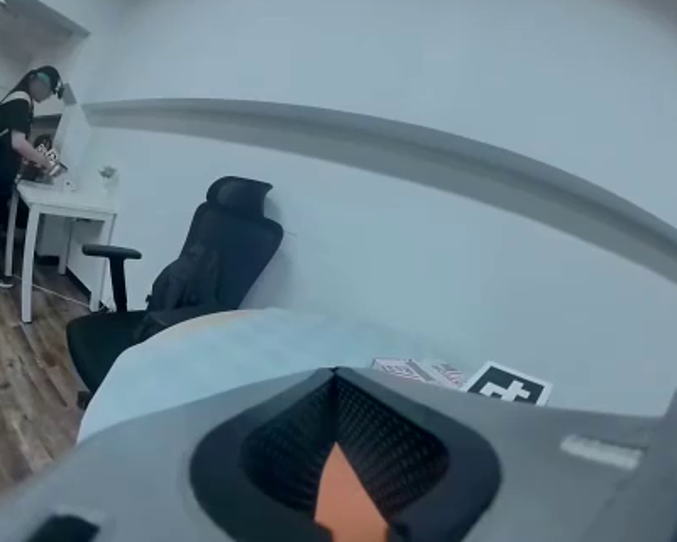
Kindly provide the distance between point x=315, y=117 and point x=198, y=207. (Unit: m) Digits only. 0.679
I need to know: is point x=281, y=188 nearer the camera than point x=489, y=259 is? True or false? False.
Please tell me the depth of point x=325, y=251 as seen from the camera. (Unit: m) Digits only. 1.021
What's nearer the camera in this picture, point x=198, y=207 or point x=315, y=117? point x=315, y=117
